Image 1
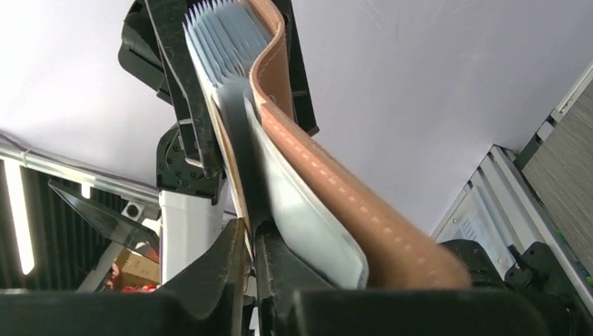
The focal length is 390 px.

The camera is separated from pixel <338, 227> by 8.6 cm.
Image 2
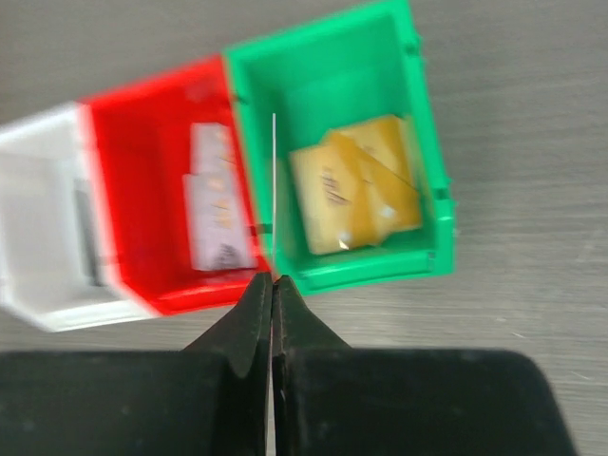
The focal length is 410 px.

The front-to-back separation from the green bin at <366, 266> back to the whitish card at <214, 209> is 6.3 cm.
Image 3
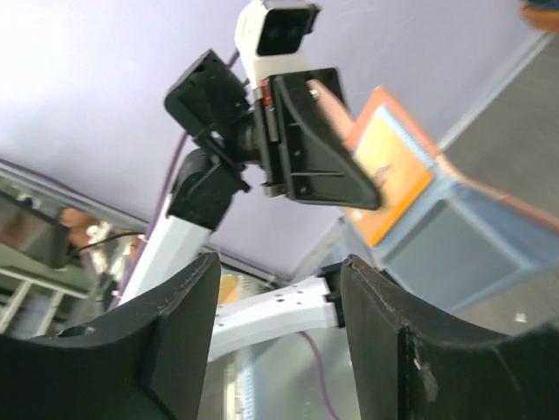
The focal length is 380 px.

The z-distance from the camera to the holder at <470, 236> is 21.6 cm.
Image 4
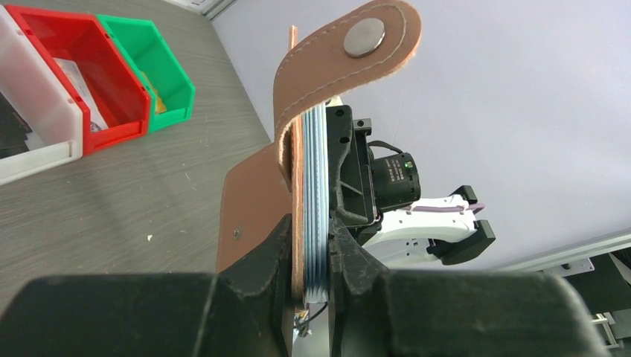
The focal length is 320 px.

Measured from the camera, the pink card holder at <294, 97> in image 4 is 12.0 cm away.
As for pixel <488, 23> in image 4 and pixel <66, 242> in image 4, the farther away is pixel <488, 23> in image 4.
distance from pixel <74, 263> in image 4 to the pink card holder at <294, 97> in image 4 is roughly 41.4 cm
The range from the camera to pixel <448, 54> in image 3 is 65.6 cm.
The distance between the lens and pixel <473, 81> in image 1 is 60.5 cm.
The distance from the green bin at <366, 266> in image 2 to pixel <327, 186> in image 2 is 7.5 cm.
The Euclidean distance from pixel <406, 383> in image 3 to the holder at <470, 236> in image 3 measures 17.1 cm.
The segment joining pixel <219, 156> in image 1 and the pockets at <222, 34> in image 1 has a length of 5.4 cm.
